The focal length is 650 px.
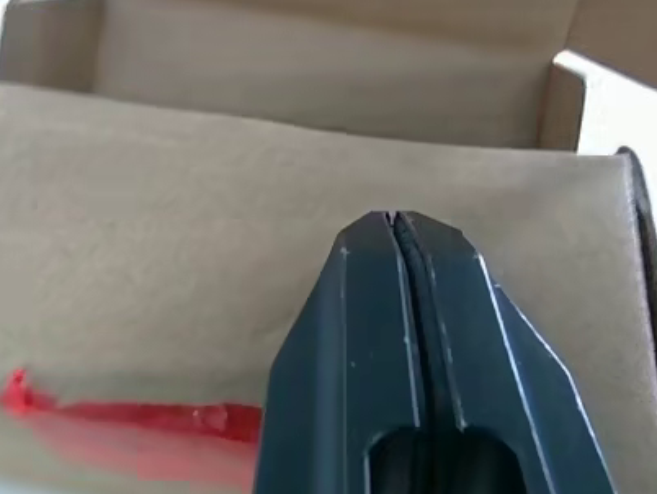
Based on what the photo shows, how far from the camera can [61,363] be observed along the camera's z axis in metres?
0.098

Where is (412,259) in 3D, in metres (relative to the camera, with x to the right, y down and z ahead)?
(0.010, 0.001, 0.076)

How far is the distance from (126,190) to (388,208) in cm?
4.6

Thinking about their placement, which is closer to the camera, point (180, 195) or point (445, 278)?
point (445, 278)

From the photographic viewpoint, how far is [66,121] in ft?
0.393

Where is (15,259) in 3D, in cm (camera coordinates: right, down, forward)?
(-5.2, 0.2, 10.8)

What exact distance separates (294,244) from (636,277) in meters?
0.055

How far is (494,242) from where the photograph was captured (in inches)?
4.16

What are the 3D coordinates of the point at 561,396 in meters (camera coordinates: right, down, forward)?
(0.023, 0.015, 0.063)

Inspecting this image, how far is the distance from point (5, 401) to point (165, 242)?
33 mm

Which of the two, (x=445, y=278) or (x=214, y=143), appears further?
(x=214, y=143)

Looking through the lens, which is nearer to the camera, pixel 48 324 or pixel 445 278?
pixel 445 278

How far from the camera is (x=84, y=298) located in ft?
0.341

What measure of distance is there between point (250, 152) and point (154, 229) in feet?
0.071

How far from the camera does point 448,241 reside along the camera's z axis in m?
0.080

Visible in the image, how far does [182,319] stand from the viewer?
0.332ft

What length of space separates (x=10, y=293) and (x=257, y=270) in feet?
0.130

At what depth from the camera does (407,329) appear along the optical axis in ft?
0.216

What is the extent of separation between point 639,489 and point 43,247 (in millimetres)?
99

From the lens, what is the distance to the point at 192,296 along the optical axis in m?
0.103

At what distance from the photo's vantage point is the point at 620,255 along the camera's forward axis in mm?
102
